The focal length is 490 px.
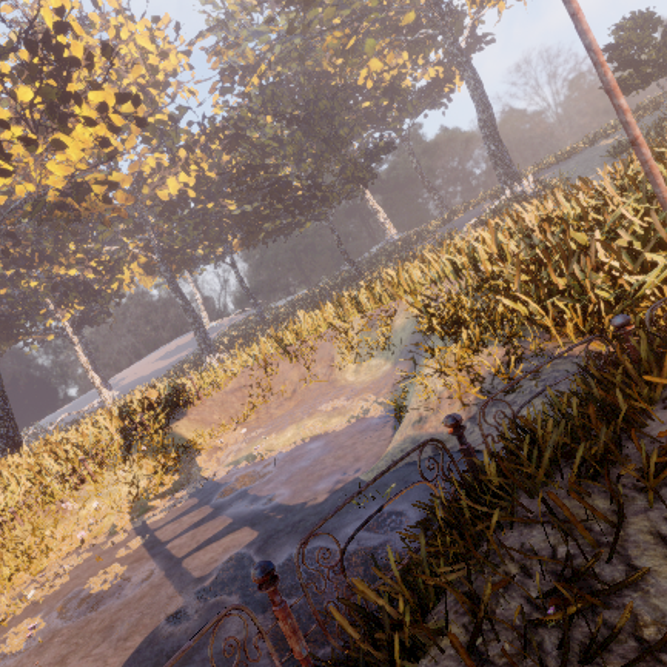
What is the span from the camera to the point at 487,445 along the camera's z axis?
4.31m

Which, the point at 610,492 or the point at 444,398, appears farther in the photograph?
the point at 444,398

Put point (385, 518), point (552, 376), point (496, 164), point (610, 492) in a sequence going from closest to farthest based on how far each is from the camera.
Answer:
point (610, 492)
point (385, 518)
point (552, 376)
point (496, 164)

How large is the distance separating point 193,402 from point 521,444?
1296 centimetres

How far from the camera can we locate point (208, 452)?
1382cm

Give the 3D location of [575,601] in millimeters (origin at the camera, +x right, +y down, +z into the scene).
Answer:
(1028, 1166, 2312)

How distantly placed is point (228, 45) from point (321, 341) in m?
55.8

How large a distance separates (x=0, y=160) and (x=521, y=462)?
83.1ft

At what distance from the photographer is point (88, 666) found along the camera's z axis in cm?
566

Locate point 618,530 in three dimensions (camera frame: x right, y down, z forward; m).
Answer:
(1.40, 0.99, 2.68)

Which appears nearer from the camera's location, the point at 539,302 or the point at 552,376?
the point at 552,376

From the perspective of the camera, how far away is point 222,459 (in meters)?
13.1

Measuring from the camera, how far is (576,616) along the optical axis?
246 cm

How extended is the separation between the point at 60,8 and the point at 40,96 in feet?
11.8

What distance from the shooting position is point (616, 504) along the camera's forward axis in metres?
2.85

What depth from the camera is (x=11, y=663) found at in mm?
6597

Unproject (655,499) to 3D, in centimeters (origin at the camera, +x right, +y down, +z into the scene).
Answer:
(172, 90, 294)

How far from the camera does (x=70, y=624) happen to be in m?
7.05

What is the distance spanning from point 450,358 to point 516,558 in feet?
19.5

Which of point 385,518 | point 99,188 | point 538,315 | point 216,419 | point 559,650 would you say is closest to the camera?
point 559,650

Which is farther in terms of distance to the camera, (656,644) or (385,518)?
(385,518)

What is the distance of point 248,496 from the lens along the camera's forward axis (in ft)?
30.7

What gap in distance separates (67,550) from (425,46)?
50.7 m
